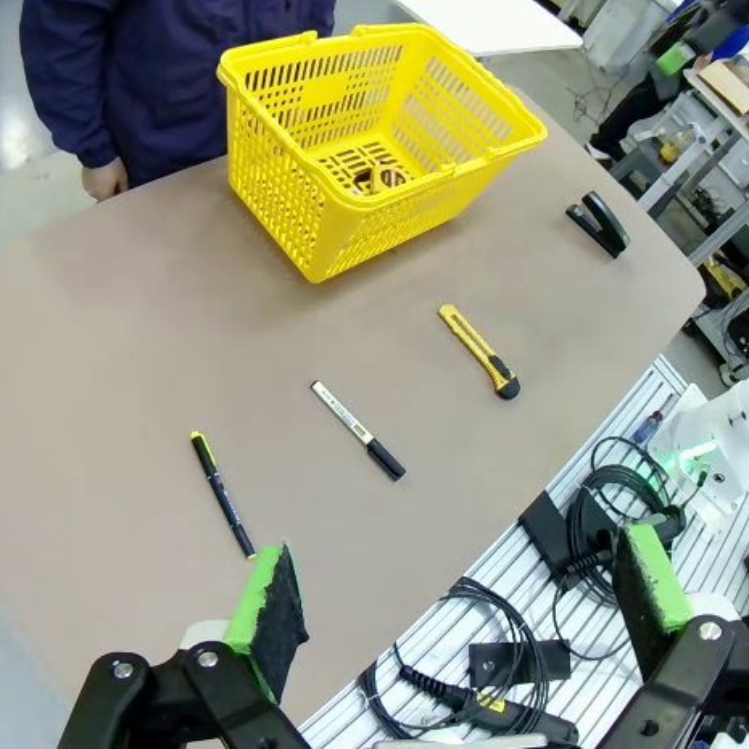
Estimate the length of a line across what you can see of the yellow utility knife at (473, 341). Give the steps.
Real size ~ 14.5 cm
Edge pixels: (447, 304), (514, 397)
Size in pixels = sqrt((514 - 447)**2 + (397 - 304)**2) = 115 px
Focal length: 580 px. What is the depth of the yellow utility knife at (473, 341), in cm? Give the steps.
Depth = focal length * real size / size in pixels = 580 * 14.5 / 115 = 73.1 cm
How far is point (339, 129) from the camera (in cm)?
78.4
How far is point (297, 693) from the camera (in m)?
0.465
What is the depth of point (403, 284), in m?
0.740
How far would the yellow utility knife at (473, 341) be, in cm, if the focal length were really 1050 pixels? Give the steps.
Depth = focal length * real size / size in pixels = 1050 * 14.5 / 115 = 132.4 cm
